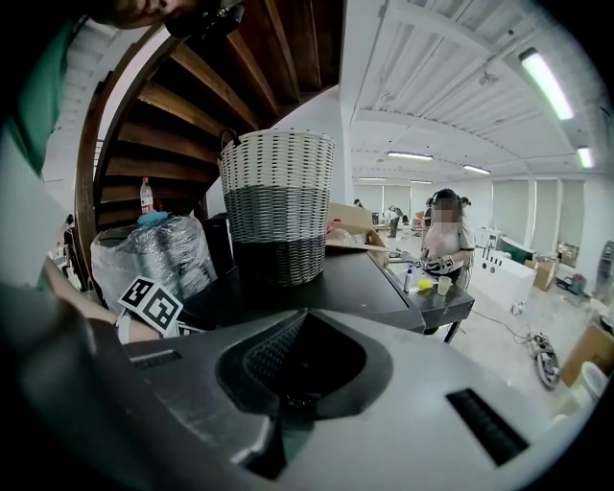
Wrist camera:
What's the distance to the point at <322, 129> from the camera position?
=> about 136.5 cm
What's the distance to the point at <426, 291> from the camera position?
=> about 74.2 cm
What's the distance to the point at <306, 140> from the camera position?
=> about 30.5 cm
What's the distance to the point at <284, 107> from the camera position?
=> about 123.3 cm
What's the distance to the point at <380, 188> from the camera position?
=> about 435.2 cm
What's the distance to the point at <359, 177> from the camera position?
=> about 431.5 cm
